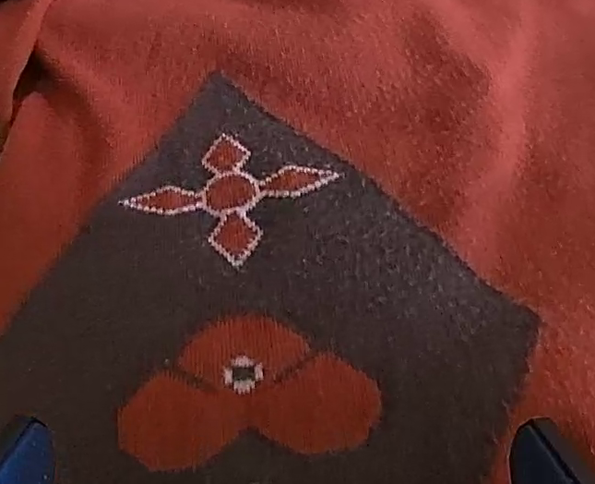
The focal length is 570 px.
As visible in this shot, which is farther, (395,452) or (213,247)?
(213,247)

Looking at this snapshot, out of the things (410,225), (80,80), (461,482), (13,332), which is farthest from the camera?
(80,80)

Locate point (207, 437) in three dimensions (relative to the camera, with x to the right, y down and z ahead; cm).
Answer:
(-2.4, 5.1, 14.3)

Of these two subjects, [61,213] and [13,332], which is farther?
[61,213]

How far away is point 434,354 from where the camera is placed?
0.511 ft

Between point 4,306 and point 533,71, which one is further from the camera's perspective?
point 533,71

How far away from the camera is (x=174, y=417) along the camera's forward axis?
146 millimetres

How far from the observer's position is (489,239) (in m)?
0.18

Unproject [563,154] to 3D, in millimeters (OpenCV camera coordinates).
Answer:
(104, -35, 205)

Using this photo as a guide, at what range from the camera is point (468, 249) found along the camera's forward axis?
178 mm

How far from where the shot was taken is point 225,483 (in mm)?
136

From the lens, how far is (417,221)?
185 mm

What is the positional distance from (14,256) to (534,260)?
174 millimetres

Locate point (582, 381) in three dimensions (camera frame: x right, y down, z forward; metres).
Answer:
(0.082, 0.039, 0.145)

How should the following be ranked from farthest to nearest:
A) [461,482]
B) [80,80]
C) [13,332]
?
[80,80], [13,332], [461,482]

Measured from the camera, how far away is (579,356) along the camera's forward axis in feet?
0.49

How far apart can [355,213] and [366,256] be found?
0.057 feet

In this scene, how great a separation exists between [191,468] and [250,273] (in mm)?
62

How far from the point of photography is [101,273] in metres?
0.17

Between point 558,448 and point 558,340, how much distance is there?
0.221ft

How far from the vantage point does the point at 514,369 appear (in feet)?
0.49

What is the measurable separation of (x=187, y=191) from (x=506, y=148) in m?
0.12

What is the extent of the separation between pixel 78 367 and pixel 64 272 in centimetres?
3.5
